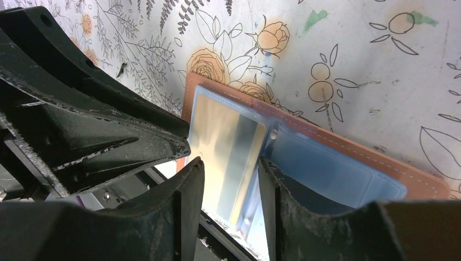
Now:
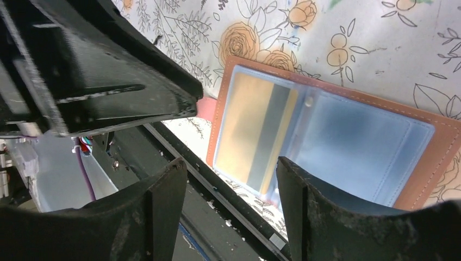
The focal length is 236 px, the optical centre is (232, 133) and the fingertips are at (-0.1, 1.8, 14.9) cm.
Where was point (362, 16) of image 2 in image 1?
[346, 41]
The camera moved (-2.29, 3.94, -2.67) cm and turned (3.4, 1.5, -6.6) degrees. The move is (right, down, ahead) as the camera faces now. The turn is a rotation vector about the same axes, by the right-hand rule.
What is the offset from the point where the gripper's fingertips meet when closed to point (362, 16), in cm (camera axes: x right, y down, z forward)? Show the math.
Same point in image 1: (346, 41)
Lens distortion: small
Corrected for the turn = (346, 41) rotated by (-3.4, -1.5, 6.6) degrees = (345, 71)
Disparity in y = 71 - 16 = 55 px
Pixels from centre = 71 - 133 = -62 px
Depth = (focal length · move down - pixels from centre · move ahead) / disparity = (236 · 3.94 - (-62) · (-2.67)) / 55 = (929.84 - 165.54) / 55 = 764.3 / 55 = 13.9 cm
Right of the camera ≈ 7.8 cm
Down from the camera ≈ -7.0 cm
From the fingertips = (right, down, depth) - fingertips = (7.8, -7.0, 13.9) - (-0.1, 1.8, 14.9) = (7.9, -8.8, -1.0) cm
Between the fingers? no
